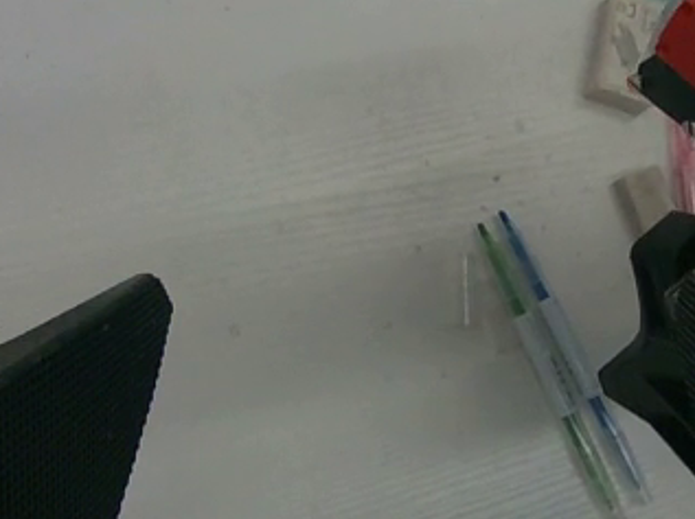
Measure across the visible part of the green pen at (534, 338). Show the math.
Physical span ≈ 13.9 cm
Edge pixels: (488, 231), (613, 518)
Span in the image = √((613 − 488)² + (518 − 231)²) = 313 px
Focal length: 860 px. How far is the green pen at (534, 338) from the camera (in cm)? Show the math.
Depth = focal length × physical span ÷ span in the image = 860 × 13.9 ÷ 313 = 38.2 cm
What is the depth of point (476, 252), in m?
0.387
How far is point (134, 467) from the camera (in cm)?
33.4
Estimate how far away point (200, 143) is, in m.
0.368
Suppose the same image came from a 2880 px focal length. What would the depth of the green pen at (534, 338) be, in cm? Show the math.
Depth = focal length × physical span ÷ span in the image = 2880 × 13.9 ÷ 313 = 127.9 cm
